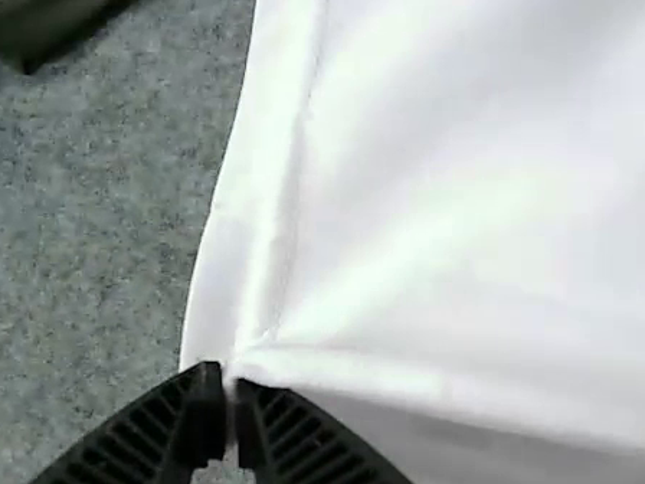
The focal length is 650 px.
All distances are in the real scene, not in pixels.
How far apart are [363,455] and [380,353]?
0.038 m

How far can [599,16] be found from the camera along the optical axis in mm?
151

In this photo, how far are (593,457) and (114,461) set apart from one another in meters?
0.086

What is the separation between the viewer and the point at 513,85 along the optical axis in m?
0.151

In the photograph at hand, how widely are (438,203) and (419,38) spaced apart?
1.60 inches

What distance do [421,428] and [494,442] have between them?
1.4 centimetres

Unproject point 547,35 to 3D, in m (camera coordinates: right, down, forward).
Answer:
(0.049, -0.045, 0.152)

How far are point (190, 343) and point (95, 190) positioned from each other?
7.1 cm

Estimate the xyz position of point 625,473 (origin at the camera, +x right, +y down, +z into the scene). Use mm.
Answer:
(54, 42, 124)

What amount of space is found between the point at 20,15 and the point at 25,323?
93mm

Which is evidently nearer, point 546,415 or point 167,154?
point 546,415

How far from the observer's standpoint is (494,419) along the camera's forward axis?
127 millimetres

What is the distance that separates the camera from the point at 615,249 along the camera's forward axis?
0.449ft

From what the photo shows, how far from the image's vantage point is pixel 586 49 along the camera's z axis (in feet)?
0.493

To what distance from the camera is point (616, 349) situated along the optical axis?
0.425ft

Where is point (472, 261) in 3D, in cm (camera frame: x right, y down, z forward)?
(3.1, 0.4, 14.1)

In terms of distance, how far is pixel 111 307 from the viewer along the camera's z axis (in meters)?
0.172

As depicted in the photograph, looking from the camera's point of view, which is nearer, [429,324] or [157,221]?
[429,324]

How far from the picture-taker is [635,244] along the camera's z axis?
0.136 meters

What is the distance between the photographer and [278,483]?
0.306 feet

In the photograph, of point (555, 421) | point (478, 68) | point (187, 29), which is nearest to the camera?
point (555, 421)

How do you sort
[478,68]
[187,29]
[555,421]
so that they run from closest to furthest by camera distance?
[555,421], [478,68], [187,29]

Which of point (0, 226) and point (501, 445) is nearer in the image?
point (501, 445)
